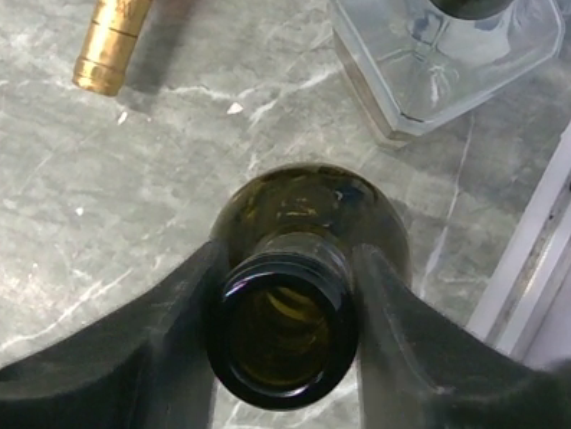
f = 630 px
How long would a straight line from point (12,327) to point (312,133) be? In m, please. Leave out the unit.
0.237
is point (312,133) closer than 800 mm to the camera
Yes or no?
yes
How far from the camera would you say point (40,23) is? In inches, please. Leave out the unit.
16.4
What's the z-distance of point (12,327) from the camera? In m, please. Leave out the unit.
0.426
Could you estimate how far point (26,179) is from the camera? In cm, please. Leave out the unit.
42.1
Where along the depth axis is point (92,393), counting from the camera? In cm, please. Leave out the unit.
6.4
